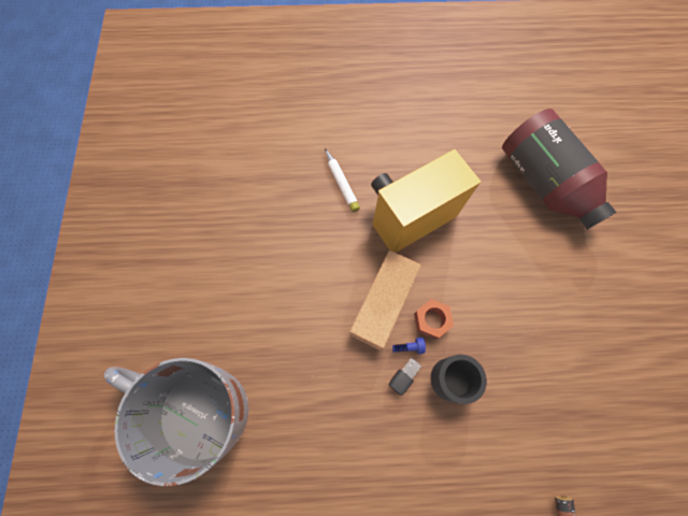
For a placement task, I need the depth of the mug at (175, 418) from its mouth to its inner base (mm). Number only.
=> 64
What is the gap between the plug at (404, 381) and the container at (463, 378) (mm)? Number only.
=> 12
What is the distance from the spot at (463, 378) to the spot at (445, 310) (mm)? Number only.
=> 66
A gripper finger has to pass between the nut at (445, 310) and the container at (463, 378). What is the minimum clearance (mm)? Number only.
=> 19
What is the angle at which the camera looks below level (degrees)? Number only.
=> 71
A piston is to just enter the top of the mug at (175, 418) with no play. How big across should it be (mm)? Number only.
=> 84
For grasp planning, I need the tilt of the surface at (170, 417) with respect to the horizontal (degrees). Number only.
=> 0
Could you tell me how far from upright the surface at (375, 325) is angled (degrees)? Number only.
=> 90
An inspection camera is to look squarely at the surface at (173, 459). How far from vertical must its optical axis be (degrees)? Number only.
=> 84
